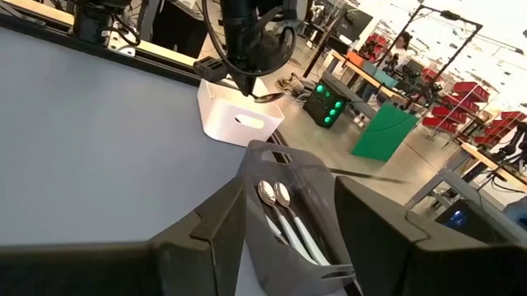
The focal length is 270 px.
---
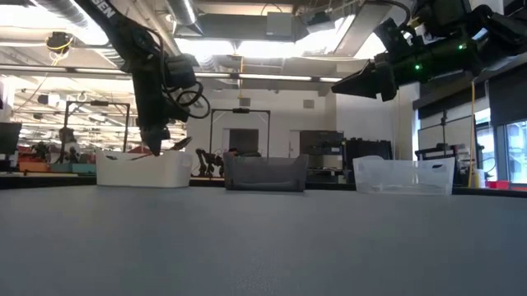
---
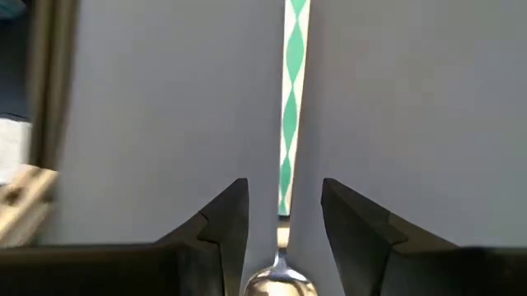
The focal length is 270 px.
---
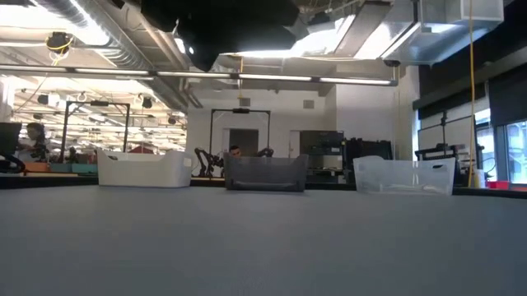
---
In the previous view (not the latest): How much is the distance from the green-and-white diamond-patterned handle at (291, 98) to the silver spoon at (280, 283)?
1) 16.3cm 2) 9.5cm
2)

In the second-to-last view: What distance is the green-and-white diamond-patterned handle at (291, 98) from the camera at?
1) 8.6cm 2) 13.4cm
2)

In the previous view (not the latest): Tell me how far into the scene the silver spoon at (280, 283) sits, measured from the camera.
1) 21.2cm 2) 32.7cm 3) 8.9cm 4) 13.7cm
4)

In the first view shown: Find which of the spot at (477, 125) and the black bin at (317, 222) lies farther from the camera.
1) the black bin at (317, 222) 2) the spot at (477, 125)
2)

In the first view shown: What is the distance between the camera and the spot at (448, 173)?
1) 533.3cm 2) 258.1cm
2)

